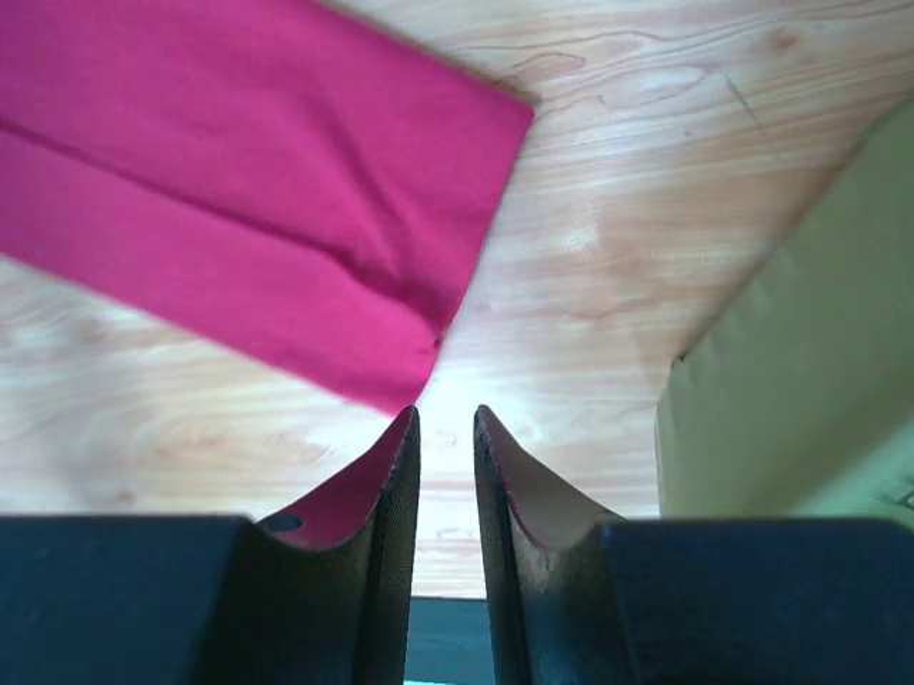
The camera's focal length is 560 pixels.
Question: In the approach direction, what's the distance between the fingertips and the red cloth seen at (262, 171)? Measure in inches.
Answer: 7.2 in

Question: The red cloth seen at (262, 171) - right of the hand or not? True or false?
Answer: false

